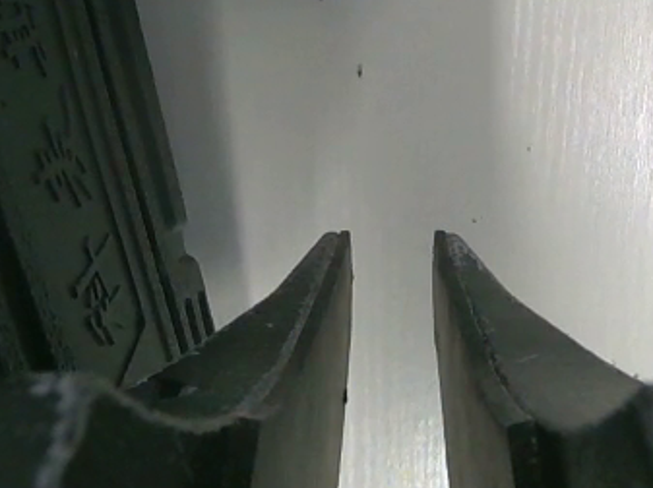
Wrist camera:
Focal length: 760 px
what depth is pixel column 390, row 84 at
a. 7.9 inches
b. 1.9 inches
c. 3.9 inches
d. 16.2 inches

a

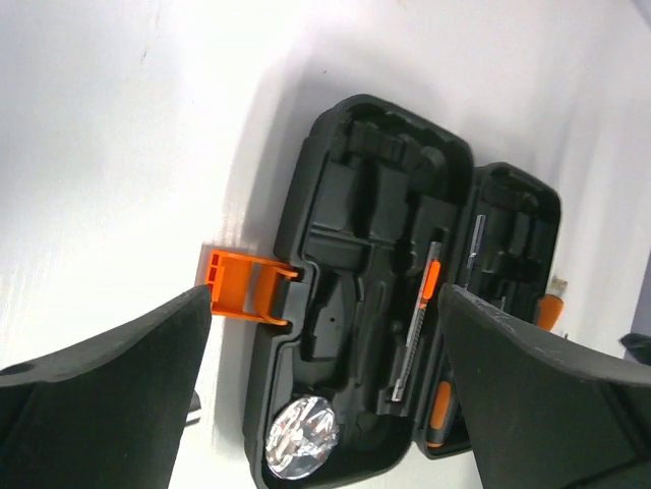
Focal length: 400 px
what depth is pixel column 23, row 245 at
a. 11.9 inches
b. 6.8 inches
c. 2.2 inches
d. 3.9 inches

b

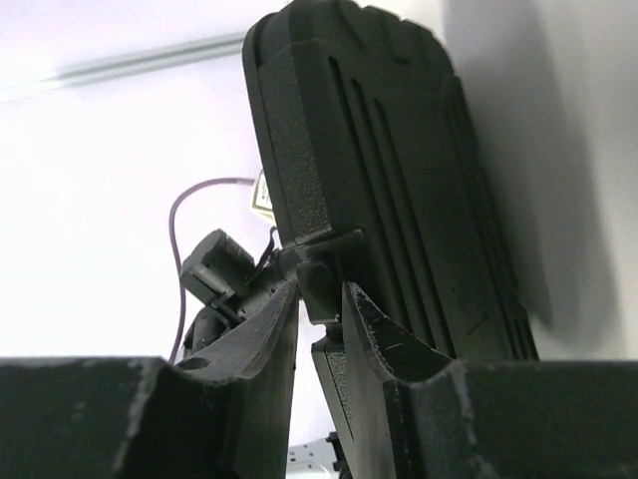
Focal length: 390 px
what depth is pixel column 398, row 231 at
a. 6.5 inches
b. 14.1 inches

a

